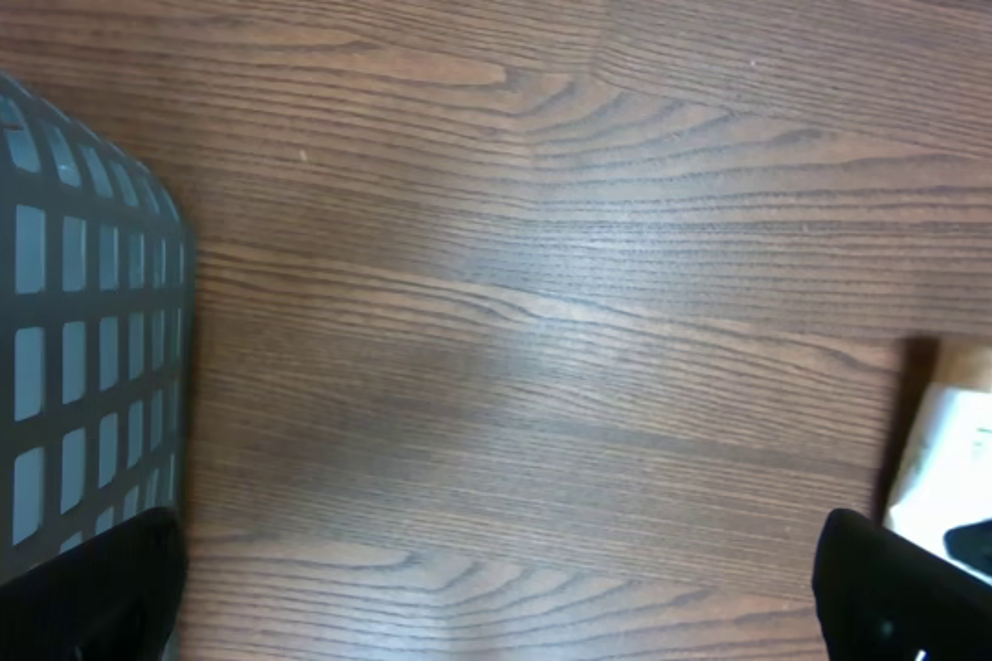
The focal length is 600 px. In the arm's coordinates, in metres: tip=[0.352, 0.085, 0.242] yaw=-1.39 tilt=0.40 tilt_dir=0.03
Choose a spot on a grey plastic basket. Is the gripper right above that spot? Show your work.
Grey plastic basket: at (50, 248)
Where the gripper would land: (461, 366)
Error right in the image: about -0.126 m
Error up in the image: about 0.054 m
Image right, in the arm's axes = (cos(yaw), sin(yaw)) = (cos(-1.39), sin(-1.39)) = (0.180, -0.984)
Image up, in the arm's axes = (-sin(yaw), cos(yaw)) = (0.984, 0.180)
Move = error right * image right + error up * image up = -0.126 * (0.180, -0.984) + 0.054 * (0.984, 0.180) = (0.030, 0.134) m
New position = tip + move = (0.352, 0.085) + (0.030, 0.134) = (0.382, 0.219) m
Length of the move = sqrt(0.030^2 + 0.134^2) = 0.137 m
Lined up (within 0.02 m)? 0.137 >= 0.02, so no
